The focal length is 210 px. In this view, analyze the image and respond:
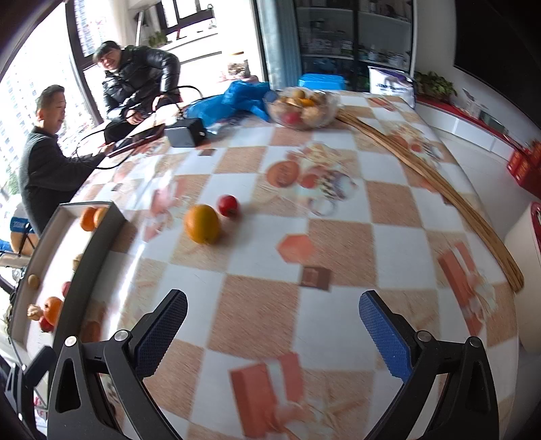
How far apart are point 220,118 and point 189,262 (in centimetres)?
30.6

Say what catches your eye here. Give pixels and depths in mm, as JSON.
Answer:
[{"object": "small red fruit", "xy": [227, 205], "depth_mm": 198}, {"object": "patterned desk", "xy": [338, 237], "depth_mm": 182}]

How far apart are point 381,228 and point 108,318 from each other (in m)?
0.290

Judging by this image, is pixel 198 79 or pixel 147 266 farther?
pixel 198 79

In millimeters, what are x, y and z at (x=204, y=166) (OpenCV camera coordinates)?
(-96, -91, 273)

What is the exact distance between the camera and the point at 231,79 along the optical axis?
1.024m

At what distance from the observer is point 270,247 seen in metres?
0.185

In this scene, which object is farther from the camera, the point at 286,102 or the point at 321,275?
the point at 286,102

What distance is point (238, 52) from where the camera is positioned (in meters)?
0.895

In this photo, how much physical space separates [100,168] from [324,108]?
0.491 metres

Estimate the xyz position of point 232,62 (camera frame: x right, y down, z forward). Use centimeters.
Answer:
(-24.9, -104.0, 95.6)

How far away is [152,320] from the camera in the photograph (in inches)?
2.87

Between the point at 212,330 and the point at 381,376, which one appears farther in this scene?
the point at 212,330

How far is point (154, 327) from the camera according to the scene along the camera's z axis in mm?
70

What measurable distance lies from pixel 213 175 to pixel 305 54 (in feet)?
5.361

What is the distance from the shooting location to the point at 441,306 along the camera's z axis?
128 mm

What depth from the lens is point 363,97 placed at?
395 mm

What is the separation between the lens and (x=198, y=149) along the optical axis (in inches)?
12.12
